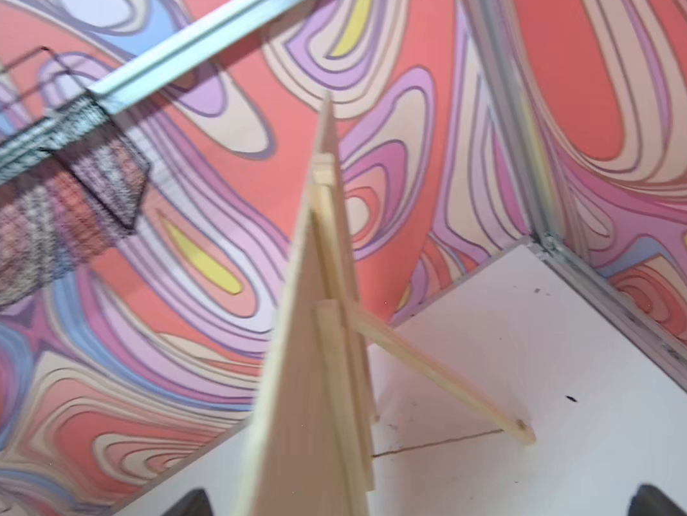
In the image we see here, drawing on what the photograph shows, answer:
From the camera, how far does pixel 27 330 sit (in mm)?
648

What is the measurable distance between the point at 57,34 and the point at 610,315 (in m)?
0.698

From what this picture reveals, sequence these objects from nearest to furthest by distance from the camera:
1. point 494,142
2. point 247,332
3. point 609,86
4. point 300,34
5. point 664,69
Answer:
point 664,69 < point 609,86 < point 300,34 < point 494,142 < point 247,332

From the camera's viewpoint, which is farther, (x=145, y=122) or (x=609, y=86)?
(x=145, y=122)

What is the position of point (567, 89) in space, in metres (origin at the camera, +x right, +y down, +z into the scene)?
(0.246, -0.173, 0.439)

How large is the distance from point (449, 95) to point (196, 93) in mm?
317

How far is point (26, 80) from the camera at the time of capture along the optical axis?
1.729 ft

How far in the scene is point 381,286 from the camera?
710 mm

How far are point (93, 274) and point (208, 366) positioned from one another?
0.200m

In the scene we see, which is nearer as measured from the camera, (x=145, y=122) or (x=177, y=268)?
(x=145, y=122)

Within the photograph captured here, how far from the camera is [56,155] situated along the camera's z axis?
52.2 centimetres

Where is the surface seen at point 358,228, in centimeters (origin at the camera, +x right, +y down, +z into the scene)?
(2.8, -4.1, 65.6)

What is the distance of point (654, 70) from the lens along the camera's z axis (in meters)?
0.304

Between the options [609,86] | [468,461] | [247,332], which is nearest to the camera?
[609,86]

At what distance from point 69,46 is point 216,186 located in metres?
0.190

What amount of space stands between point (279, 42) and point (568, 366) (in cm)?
50.1

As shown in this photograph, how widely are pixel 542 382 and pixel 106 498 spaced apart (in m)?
0.729

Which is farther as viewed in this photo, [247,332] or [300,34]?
[247,332]

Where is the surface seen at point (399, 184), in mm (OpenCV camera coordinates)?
(87, -101, 636)

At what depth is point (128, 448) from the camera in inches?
29.93

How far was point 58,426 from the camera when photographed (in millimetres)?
718

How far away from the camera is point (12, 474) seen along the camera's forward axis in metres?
0.741

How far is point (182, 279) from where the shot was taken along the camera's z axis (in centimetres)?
65.2
